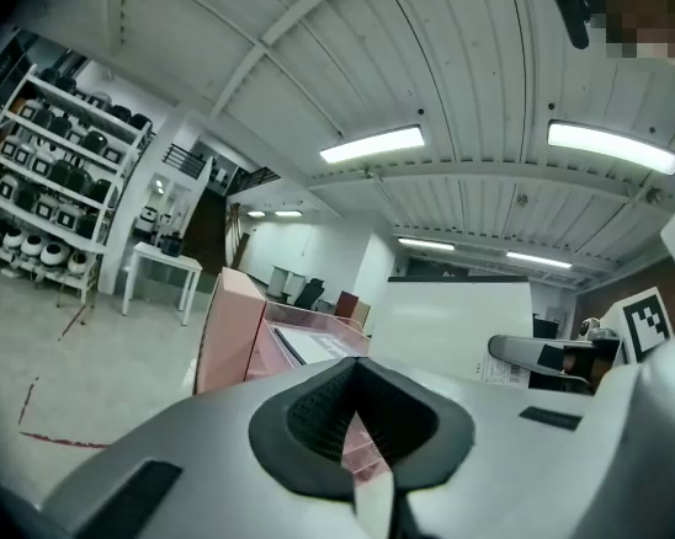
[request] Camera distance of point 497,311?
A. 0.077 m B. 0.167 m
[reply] B
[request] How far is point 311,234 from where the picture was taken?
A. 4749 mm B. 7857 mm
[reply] A
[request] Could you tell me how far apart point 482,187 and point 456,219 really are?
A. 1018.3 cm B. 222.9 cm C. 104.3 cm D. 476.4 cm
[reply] C
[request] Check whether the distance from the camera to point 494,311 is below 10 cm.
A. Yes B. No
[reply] B
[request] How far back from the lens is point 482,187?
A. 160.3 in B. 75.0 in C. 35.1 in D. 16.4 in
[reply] B
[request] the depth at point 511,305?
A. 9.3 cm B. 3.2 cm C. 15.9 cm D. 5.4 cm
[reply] C
